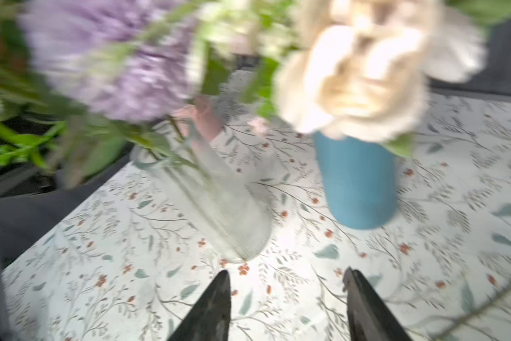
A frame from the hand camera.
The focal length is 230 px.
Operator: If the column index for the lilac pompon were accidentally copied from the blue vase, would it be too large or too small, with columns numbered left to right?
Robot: too large
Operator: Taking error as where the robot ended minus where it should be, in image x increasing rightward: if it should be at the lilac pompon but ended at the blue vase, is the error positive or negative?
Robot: positive
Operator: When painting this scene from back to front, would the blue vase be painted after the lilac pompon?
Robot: no
